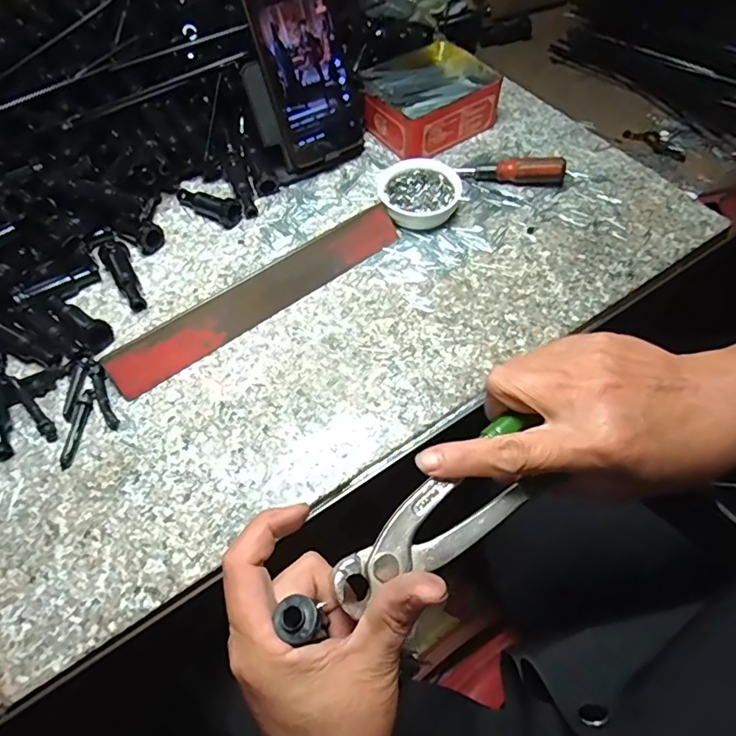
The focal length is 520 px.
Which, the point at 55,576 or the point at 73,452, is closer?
the point at 55,576

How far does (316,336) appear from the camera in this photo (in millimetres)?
410

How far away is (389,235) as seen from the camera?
0.46 metres

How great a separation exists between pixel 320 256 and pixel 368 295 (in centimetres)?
5.3

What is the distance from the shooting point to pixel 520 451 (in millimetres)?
233

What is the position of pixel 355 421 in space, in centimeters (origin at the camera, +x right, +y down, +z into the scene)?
(-0.9, 3.8, 36.9)

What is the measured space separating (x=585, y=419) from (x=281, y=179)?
1.261 feet

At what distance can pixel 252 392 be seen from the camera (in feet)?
1.26

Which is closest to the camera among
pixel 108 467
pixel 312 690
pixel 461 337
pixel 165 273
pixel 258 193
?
pixel 312 690

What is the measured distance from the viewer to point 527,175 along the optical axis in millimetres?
487

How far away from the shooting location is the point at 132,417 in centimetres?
37.7

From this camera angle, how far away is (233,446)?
0.36 m

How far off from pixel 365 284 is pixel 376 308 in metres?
0.03

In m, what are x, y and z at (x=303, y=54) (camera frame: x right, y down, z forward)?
(-0.057, -0.276, 0.455)

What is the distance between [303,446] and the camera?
1.182 ft

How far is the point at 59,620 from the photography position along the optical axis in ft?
1.00

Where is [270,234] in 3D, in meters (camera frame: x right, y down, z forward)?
(-0.090, -0.123, 0.476)

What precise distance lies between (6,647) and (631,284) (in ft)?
1.65

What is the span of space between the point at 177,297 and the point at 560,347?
316mm

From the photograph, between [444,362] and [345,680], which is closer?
[345,680]

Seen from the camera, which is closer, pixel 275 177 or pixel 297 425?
pixel 297 425

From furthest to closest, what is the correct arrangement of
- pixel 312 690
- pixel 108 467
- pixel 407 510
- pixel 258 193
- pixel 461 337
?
pixel 258 193
pixel 461 337
pixel 108 467
pixel 407 510
pixel 312 690
